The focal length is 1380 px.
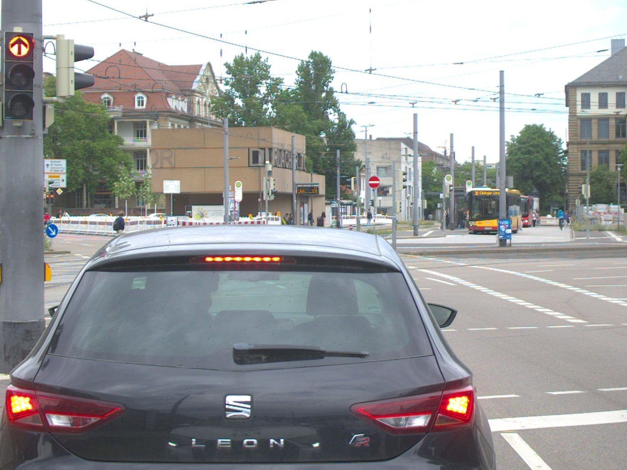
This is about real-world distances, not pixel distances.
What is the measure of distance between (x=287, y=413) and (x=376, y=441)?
0.96 feet

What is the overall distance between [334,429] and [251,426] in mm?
257

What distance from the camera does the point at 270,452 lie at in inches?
166

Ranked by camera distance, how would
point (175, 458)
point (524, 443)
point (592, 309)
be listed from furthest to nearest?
1. point (592, 309)
2. point (524, 443)
3. point (175, 458)

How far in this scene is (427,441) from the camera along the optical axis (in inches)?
171

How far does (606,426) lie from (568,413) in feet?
2.27

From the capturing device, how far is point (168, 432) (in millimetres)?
4171

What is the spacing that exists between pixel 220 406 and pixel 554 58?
32928mm

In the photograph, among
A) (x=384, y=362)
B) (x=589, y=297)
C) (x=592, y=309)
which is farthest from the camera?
(x=589, y=297)

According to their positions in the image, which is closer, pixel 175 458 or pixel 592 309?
pixel 175 458

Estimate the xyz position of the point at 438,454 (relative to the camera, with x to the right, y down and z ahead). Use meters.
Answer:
(0.39, 0.67, 4.27)

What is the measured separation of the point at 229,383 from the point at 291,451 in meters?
0.28

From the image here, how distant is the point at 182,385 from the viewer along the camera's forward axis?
4.28m

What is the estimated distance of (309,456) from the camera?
13.9ft

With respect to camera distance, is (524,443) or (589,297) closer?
(524,443)

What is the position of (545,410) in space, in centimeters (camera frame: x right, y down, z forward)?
(184, 139, 1099)

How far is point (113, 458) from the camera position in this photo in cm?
420

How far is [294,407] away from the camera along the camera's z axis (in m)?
4.15

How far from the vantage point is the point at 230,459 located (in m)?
4.20

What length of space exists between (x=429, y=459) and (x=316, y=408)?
398 millimetres

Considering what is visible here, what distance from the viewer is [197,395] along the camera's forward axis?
417 cm

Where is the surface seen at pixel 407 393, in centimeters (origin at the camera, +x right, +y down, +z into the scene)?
(29, 49, 432)
